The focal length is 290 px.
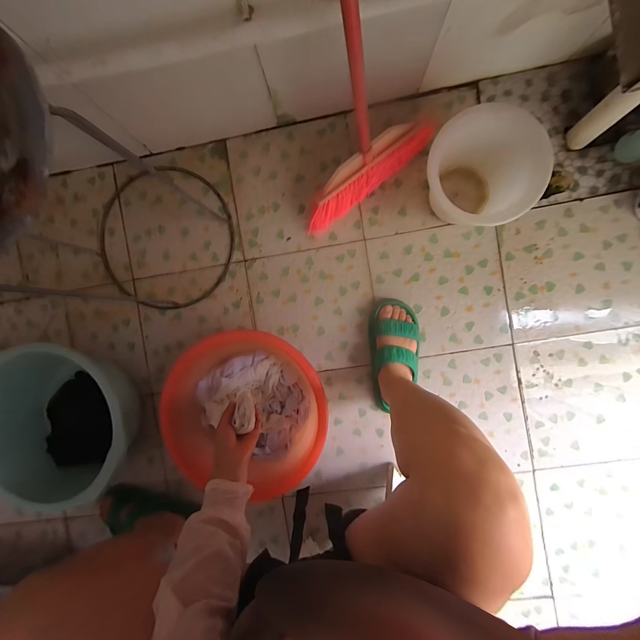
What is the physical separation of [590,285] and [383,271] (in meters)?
0.472

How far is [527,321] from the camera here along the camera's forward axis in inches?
26.30

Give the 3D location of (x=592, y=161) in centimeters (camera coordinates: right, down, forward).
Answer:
(61.9, -35.9, 65.0)

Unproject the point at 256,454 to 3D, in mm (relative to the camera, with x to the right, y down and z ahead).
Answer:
(-153, 324, 692)

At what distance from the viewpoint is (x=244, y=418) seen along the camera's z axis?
55.4 cm

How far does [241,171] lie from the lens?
70.8cm

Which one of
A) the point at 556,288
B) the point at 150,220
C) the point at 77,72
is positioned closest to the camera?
the point at 77,72

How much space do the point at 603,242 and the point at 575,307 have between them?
154mm

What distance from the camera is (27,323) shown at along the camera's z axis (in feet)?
2.635

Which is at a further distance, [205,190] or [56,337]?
[56,337]

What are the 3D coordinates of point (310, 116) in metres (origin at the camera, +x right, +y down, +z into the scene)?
(-0.023, -0.480, 0.676)

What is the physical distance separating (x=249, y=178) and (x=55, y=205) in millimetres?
513

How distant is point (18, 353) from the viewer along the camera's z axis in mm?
661

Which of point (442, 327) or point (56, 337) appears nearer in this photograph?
point (442, 327)

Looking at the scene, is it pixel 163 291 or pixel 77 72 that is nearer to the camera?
pixel 77 72

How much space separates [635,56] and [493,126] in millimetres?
363

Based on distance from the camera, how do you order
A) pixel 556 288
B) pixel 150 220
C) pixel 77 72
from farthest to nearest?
pixel 150 220 → pixel 556 288 → pixel 77 72

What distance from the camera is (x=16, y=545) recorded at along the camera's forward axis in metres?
0.785

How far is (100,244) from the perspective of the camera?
0.756 m

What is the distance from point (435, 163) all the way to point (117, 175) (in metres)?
0.769

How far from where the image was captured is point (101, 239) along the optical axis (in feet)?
2.478

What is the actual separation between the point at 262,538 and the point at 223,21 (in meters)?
1.067

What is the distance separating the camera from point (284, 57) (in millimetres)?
520
